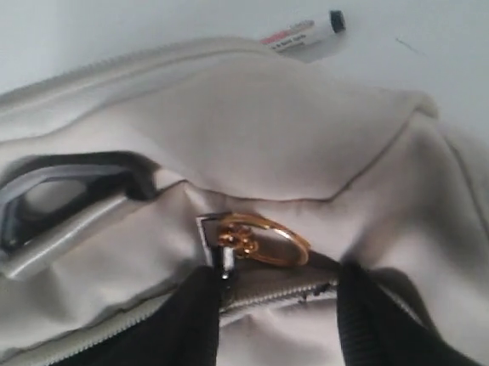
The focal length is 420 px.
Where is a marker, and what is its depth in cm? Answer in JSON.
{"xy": [307, 31], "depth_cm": 26.6}
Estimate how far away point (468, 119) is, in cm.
23.7
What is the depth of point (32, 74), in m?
0.394
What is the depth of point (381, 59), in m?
0.260
